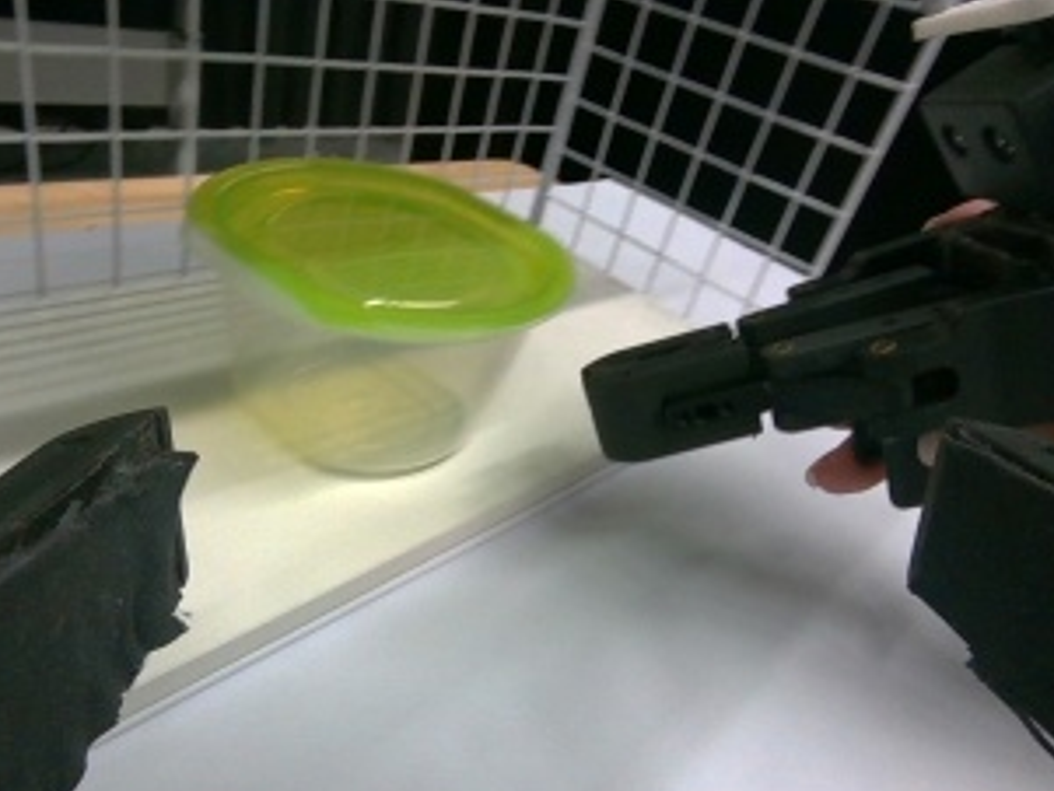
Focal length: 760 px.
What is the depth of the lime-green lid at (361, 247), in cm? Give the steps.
Real size ≈ 10.3 cm
Endpoints: (191, 213), (569, 289)
Apparent size = √((569 - 191)² + (289 - 213)²) = 386 px
Depth = focal length × real size / apparent size = 760 × 10.3 / 386 = 20.3 cm
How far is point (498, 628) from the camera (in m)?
0.208
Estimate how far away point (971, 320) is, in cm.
15.3
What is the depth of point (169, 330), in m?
0.258
